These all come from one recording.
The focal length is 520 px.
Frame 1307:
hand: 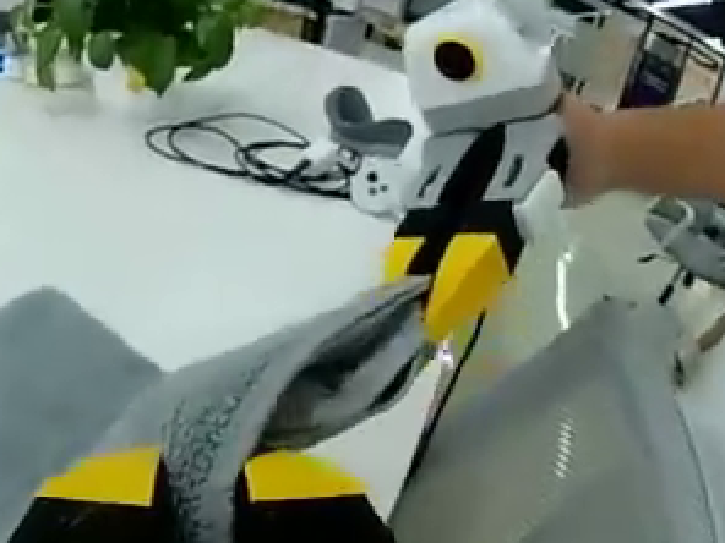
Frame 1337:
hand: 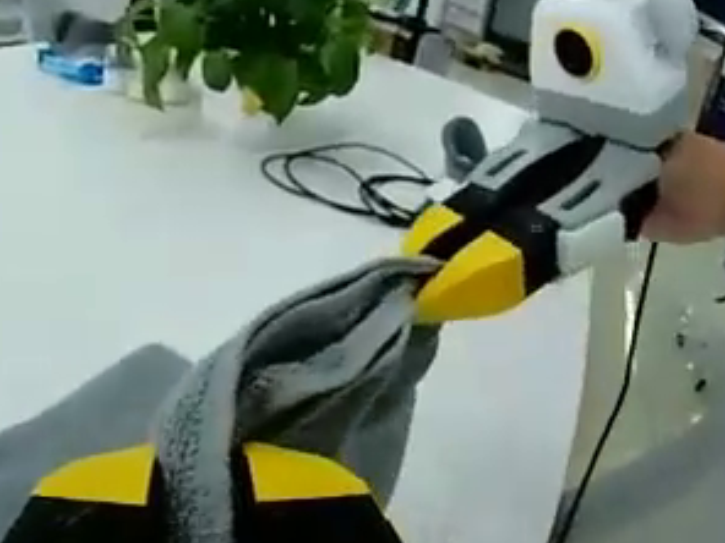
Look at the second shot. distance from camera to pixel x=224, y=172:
63.5 cm
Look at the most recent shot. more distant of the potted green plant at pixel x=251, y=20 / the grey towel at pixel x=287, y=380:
The potted green plant
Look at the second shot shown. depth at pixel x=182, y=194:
55.9 cm
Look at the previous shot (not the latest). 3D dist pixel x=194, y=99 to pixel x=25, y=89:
31.2 cm
